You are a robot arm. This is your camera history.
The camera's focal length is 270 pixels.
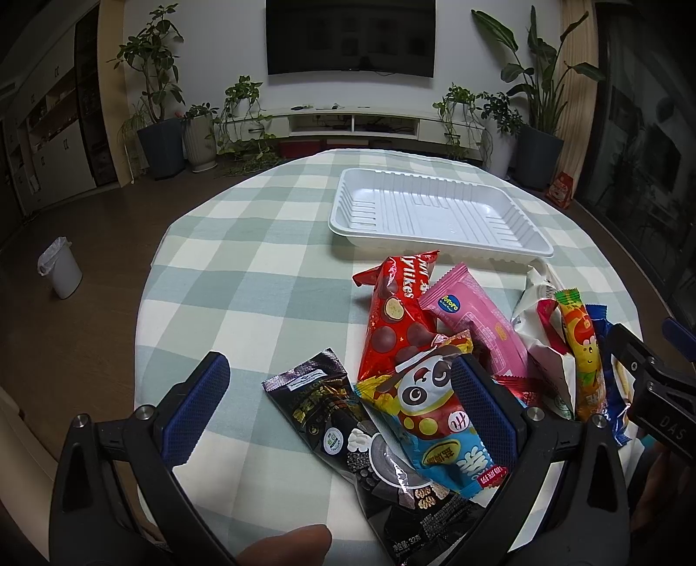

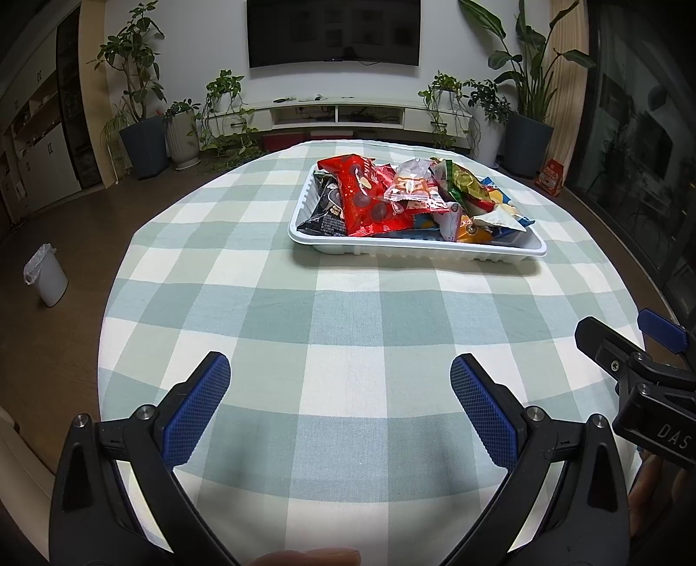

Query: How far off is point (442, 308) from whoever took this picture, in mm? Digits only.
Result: 221
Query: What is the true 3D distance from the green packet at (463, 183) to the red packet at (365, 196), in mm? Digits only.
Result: 128
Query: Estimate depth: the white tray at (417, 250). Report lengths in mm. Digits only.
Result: 257
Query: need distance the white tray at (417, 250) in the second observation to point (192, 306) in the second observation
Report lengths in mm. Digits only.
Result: 223
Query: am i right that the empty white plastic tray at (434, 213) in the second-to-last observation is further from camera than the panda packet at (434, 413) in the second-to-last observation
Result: Yes
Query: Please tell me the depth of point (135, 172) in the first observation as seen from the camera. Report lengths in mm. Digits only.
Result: 2087
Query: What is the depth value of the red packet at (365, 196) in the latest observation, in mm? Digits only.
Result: 260
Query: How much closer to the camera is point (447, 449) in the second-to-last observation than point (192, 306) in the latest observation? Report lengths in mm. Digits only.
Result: 105
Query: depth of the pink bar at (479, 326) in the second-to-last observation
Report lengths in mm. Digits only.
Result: 161
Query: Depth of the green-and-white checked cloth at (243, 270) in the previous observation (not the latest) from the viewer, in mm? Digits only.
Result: 276
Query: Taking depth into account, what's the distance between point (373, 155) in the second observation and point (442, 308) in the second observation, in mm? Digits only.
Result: 386
